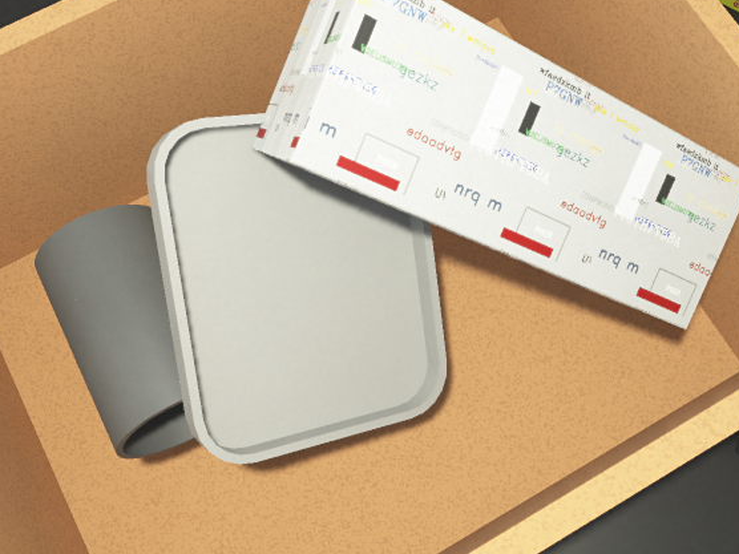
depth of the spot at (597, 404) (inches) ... 18.5
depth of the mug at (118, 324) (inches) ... 14.3
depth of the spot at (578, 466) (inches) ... 18.1
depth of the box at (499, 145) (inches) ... 12.2
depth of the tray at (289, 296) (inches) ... 14.4
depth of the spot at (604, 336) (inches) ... 18.9
